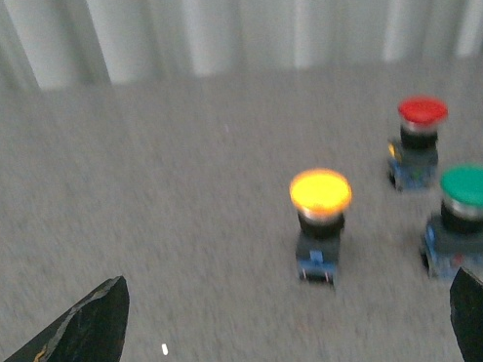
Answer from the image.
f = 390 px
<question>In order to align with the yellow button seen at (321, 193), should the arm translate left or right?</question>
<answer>Right</answer>
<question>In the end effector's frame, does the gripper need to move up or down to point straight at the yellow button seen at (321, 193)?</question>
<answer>Down</answer>
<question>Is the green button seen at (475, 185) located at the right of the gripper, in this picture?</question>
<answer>Yes</answer>
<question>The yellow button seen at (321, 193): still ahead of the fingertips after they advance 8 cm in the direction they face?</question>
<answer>Yes</answer>
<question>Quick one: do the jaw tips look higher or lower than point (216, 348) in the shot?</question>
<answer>Higher</answer>
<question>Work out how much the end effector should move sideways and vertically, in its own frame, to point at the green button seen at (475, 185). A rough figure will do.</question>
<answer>Right 13 cm; down 4 cm</answer>
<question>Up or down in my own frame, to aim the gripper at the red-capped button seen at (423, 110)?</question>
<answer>Down</answer>
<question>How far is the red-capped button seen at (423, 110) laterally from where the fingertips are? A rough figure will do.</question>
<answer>Right 13 cm</answer>
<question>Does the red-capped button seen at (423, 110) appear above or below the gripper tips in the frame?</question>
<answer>Above</answer>
